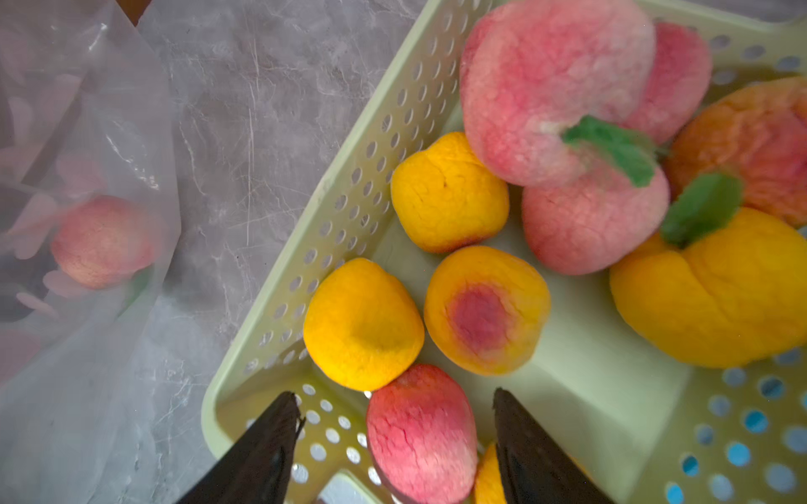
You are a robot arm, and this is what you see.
<question>Still short of the basket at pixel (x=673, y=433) after the jaws advance 0.6 inches straight ahead?</question>
<answer>Yep</answer>
<question>to reach the basket do the jaws go right?</question>
<answer>Yep</answer>
<question>Which one, up or down in the camera frame, makes the tool point straight at the basket?</question>
<answer>Down</answer>
